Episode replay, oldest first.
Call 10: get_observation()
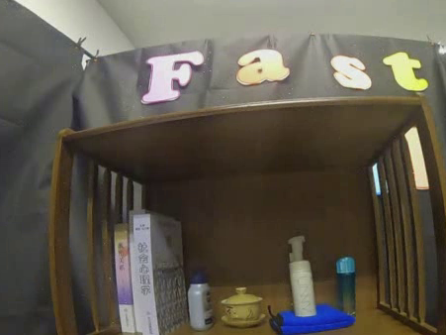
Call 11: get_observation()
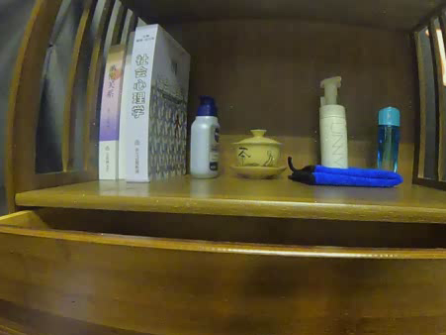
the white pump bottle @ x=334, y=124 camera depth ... 50 cm
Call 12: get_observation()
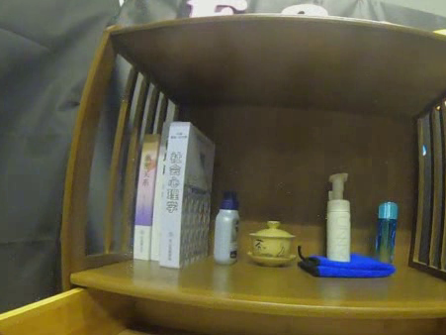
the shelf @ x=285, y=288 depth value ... 36 cm
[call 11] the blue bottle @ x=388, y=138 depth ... 47 cm
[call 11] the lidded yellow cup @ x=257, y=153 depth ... 48 cm
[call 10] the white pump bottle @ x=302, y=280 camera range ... 58 cm
